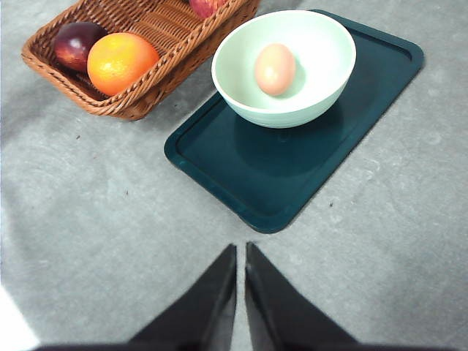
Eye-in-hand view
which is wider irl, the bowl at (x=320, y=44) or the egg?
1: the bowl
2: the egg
1
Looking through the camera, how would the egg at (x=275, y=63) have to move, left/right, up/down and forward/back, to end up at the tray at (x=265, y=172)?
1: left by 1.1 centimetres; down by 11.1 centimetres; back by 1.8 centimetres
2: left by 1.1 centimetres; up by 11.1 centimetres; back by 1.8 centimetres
1
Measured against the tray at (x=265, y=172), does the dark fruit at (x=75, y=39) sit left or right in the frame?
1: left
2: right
1
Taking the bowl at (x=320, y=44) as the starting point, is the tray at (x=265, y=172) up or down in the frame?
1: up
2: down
2
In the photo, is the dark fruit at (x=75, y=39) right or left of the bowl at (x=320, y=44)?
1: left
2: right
1
